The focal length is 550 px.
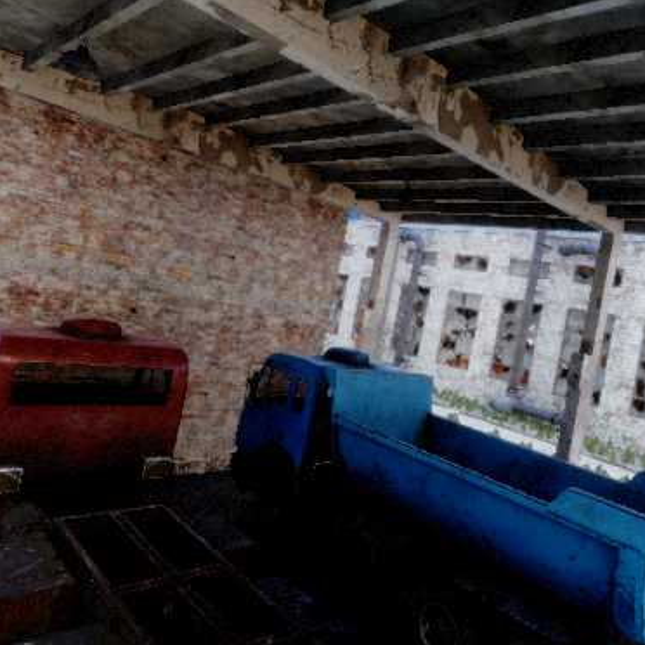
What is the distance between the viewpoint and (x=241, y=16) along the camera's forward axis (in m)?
5.46

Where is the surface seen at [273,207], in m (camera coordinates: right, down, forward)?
(-1.19, -3.09, 15.02)

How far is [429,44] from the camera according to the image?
6.09m

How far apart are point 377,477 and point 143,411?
4010 millimetres

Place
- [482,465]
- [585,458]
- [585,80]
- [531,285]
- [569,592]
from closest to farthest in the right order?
[585,80], [569,592], [482,465], [585,458], [531,285]

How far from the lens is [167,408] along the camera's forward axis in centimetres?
996

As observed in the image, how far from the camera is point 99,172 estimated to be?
12439 millimetres

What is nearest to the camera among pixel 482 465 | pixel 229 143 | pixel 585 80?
pixel 585 80

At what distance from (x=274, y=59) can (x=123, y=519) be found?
22.4 feet

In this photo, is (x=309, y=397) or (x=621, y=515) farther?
(x=309, y=397)

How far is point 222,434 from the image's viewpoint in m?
15.3

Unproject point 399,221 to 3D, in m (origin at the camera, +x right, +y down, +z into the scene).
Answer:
(2.47, -3.15, 16.85)

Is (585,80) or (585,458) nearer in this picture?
(585,80)

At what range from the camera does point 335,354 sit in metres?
12.0

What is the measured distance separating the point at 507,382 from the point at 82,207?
2708 cm

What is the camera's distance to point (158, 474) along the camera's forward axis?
9825mm

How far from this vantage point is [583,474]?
358 inches

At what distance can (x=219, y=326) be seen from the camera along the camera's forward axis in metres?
14.7

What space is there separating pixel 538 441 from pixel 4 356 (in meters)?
23.3

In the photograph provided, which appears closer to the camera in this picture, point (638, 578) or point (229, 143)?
point (638, 578)

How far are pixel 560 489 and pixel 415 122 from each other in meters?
6.70

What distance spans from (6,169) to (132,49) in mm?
3961

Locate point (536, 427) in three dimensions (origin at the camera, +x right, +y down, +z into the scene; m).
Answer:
(11.69, 5.67, 28.79)
